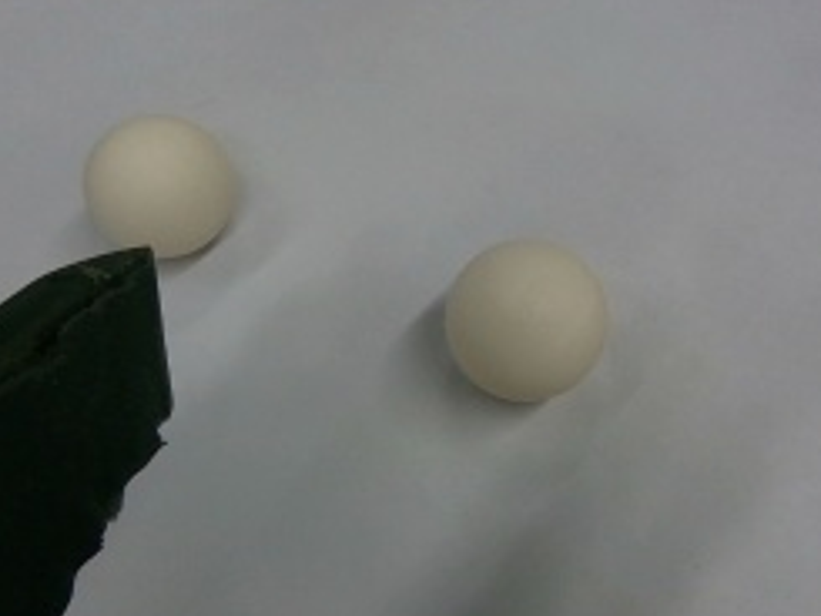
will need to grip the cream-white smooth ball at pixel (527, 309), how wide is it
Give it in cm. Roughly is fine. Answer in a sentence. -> The cream-white smooth ball at pixel (527, 309) is roughly 4 centimeters across.
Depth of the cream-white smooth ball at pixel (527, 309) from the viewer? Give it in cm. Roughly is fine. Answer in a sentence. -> From the viewpoint of this photo, the cream-white smooth ball at pixel (527, 309) is 17 centimeters away.
